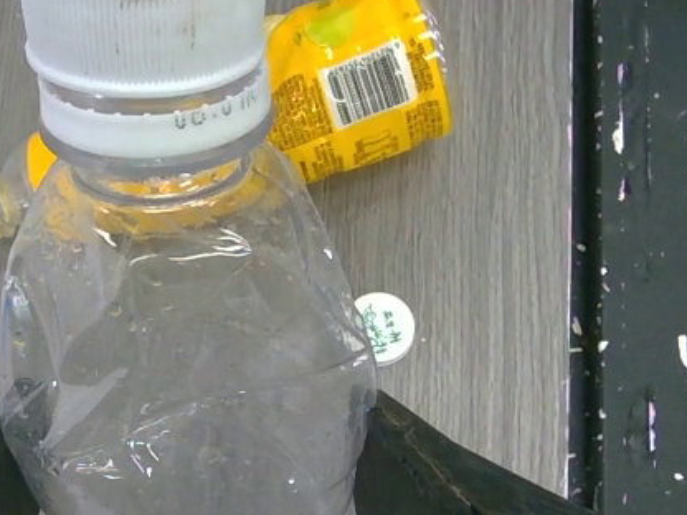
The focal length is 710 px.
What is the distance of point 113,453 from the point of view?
10.1 centimetres

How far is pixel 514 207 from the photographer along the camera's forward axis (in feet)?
1.067

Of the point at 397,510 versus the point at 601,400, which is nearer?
the point at 397,510

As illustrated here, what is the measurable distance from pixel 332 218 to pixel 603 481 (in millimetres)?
152

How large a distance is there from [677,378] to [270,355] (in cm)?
24.5

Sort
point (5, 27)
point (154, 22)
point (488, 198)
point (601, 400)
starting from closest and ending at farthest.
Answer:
1. point (154, 22)
2. point (601, 400)
3. point (488, 198)
4. point (5, 27)

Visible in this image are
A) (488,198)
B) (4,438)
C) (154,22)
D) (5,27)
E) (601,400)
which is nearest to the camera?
(154,22)

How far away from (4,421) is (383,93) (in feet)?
0.661

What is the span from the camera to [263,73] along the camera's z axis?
0.319 ft

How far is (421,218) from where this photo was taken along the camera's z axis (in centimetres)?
32.5

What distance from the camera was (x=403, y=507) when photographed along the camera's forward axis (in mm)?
105

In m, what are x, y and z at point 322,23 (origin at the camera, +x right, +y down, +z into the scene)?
(-0.009, -0.088, 0.280)

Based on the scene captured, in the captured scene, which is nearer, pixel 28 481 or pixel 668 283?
pixel 28 481

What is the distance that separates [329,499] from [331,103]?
0.593 feet

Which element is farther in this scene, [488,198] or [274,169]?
[488,198]

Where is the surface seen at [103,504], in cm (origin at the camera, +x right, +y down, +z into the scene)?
(-3.7, 3.8, 10.4)

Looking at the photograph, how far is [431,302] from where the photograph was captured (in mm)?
315

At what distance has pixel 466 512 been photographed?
0.084m

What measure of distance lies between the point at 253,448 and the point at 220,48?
5.9cm

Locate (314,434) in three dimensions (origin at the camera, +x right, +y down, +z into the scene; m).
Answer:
(-0.005, 0.029, 0.116)

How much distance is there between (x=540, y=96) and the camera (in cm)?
33.8

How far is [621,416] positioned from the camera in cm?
30.2
